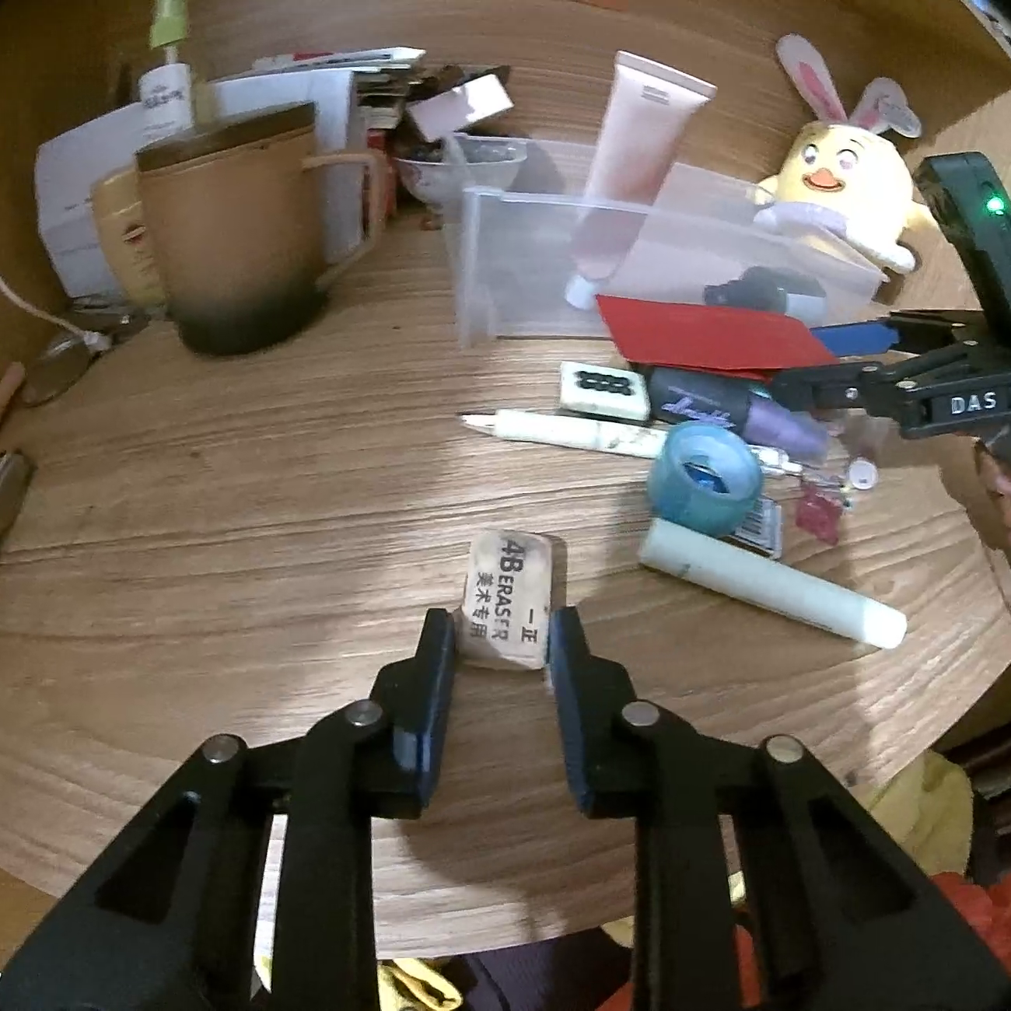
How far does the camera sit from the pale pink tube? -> Somewhere near 11.6 cm.
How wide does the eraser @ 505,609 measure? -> I'd put it at 2.4 cm.
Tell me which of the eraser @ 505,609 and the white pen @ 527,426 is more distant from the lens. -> The white pen lies farther out.
